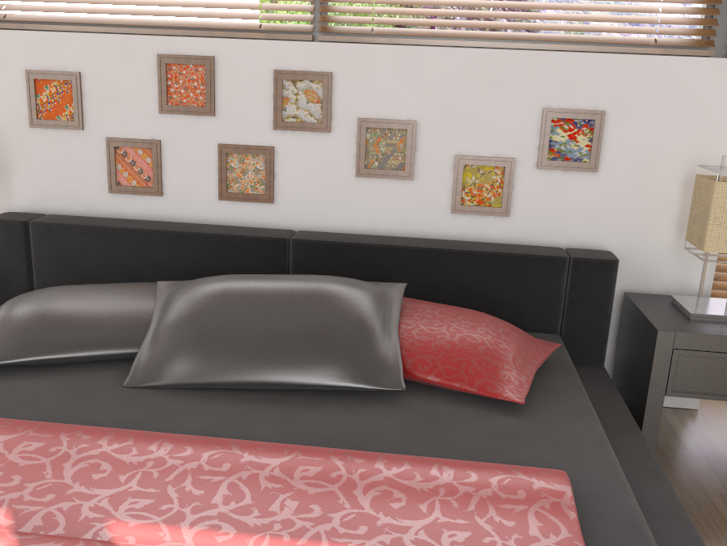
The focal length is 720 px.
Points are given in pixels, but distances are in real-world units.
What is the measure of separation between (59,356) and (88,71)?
3.71 ft

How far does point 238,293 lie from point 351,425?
19.7 inches

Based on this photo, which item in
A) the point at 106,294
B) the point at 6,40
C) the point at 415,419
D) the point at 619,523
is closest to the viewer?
the point at 619,523

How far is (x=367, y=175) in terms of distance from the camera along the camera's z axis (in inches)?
98.0

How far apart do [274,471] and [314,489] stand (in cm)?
10

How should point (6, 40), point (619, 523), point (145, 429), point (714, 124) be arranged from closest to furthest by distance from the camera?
point (619, 523)
point (145, 429)
point (714, 124)
point (6, 40)

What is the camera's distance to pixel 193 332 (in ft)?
6.06

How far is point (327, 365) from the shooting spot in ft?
5.90

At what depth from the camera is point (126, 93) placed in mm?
2518

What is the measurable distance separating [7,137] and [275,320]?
4.72 ft

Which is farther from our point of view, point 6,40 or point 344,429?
point 6,40

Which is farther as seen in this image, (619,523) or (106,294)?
(106,294)

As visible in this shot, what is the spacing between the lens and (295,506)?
1289 mm

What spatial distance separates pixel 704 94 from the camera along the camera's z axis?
2316 millimetres

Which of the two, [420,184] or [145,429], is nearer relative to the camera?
[145,429]

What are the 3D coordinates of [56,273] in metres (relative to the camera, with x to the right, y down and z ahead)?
(-1.08, 0.00, 2.52)

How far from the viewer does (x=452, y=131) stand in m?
2.43

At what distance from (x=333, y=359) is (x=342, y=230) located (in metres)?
0.84

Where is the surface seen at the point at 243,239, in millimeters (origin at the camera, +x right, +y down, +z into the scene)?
(-402, -114, 2409)

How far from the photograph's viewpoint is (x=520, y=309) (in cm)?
237

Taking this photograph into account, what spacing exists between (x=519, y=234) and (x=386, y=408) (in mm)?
994

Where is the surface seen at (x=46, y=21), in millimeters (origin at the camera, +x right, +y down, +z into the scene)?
(-1214, -962, 2747)

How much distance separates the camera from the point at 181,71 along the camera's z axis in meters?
2.48
